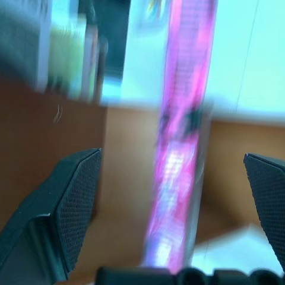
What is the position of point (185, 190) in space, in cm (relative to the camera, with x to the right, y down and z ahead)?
(1.9, 2.1, 10.3)

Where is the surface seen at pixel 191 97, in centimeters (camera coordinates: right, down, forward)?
(2.1, -1.9, 9.9)

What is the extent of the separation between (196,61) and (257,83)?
0.921 feet

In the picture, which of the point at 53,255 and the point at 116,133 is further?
the point at 116,133

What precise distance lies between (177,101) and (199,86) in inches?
0.44

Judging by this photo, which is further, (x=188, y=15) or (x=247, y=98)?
(x=247, y=98)

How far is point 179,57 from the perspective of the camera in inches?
3.81

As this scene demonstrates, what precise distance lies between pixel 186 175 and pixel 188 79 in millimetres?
41

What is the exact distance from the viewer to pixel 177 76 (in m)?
0.099

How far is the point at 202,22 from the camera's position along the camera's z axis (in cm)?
9.3

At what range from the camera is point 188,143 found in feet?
0.330

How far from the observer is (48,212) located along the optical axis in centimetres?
6.2

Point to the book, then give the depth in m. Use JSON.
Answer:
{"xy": [182, 118], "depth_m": 0.100}

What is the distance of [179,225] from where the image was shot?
107 millimetres

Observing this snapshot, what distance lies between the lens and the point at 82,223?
0.082 meters

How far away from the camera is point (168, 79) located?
10.0 cm
